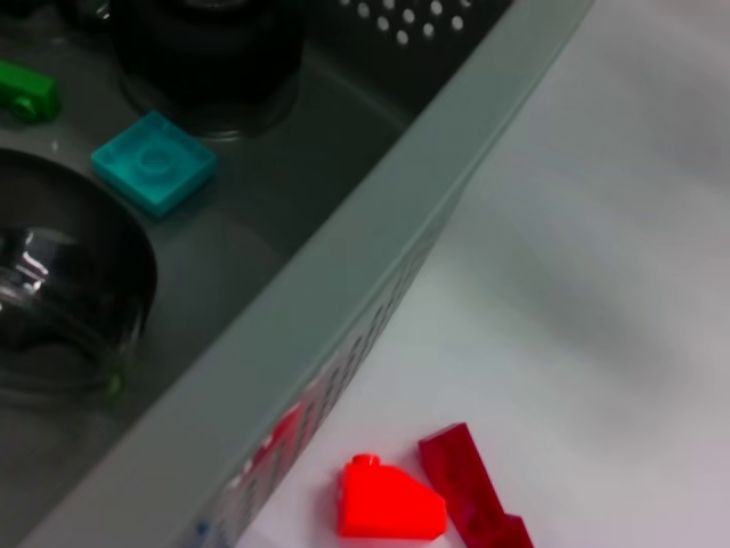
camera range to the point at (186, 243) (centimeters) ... 25
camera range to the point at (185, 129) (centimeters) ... 27
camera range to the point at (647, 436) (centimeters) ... 25
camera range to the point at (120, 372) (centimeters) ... 19
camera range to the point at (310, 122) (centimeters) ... 29
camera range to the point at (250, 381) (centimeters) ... 7
